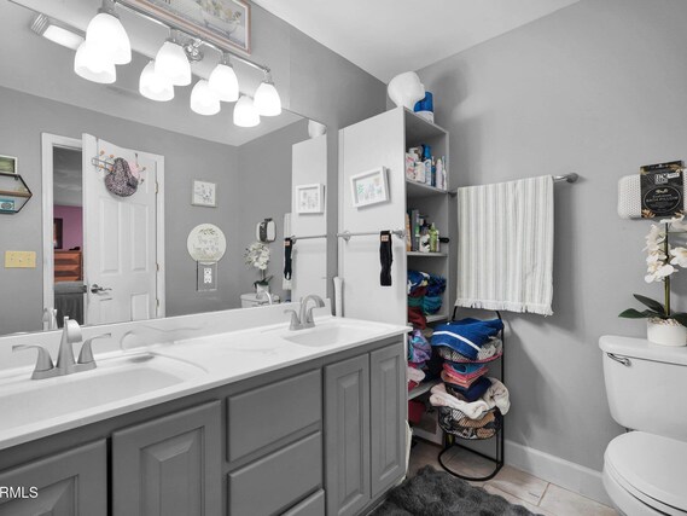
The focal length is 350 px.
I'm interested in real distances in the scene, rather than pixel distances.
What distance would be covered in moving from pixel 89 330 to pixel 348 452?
1.13 m

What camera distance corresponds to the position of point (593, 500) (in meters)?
1.84

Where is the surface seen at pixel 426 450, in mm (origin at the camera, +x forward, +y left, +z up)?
(2273, -536, -1246)

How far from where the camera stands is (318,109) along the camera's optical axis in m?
2.17

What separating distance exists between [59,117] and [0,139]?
0.65ft

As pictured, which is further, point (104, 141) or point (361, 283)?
point (361, 283)

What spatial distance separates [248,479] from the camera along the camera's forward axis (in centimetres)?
107

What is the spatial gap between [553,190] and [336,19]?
5.11 ft

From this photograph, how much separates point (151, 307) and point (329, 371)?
80 centimetres

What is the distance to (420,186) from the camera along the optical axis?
2.12m

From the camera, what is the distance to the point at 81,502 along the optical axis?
29.8 inches

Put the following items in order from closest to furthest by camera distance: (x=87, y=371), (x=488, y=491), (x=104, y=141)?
1. (x=87, y=371)
2. (x=104, y=141)
3. (x=488, y=491)

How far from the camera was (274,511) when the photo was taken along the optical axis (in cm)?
117

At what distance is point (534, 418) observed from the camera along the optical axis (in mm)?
2072

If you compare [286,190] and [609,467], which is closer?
[609,467]

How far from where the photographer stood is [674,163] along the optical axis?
1669 mm

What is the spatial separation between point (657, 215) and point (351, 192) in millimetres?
1523

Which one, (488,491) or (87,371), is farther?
(488,491)

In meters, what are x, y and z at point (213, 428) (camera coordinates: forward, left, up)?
(1.00, 0.38, -0.50)

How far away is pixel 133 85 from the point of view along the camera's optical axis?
4.58ft

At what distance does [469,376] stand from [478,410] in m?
0.17

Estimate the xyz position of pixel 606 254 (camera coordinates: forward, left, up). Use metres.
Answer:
(1.85, -1.36, 0.02)

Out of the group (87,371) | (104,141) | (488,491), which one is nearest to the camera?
(87,371)
